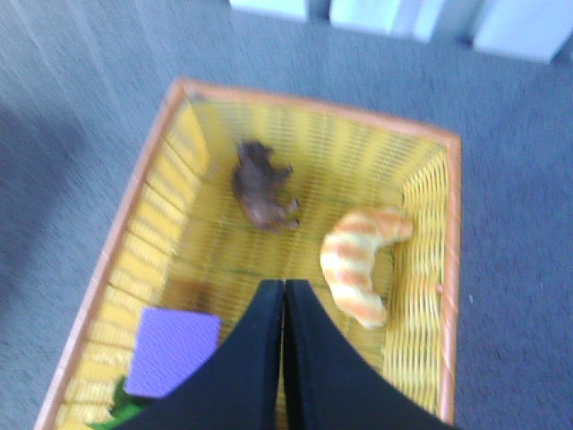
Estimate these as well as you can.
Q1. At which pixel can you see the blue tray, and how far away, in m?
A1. Blue tray not visible.

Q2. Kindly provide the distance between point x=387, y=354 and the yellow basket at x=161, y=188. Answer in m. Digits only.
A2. 0.253

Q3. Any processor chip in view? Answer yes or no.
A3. No.

